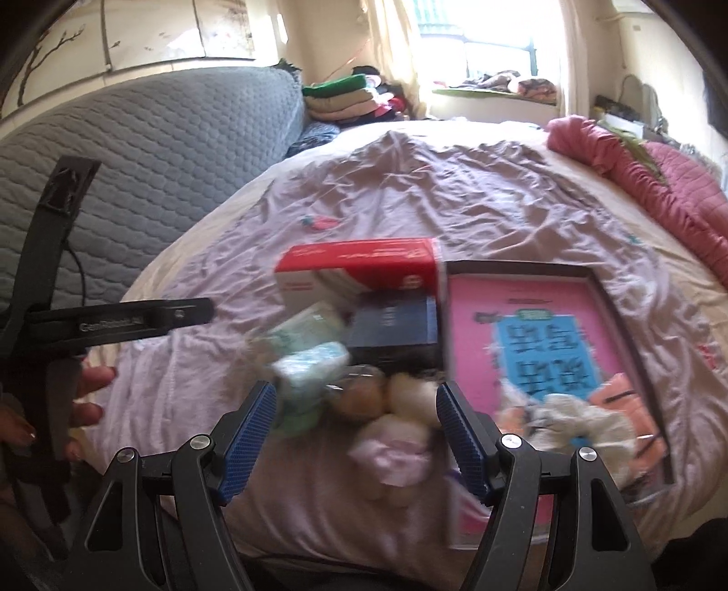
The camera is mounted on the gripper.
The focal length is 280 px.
Operator: distance the red-and-white tissue box at column 360, row 273 and the white scrunchie at column 578, row 418
Robot: Around 23.5 centimeters.
Operator: Depth of the white scrunchie at column 578, row 418 from the viewer?
Robot: Looks like 14.8 centimeters.
Operator: Distance of the dark blue box at column 396, row 328 from the lens?
Robot: About 23.4 centimeters.
Operator: Which sits further from the lens, the red-and-white tissue box at column 360, row 273 or the spot at pixel column 430, row 342?
Robot: The red-and-white tissue box at column 360, row 273 is farther.
Operator: Check whether the distance from the camera to the spot at pixel column 494, row 153 is below 100 centimeters.
Robot: Yes.
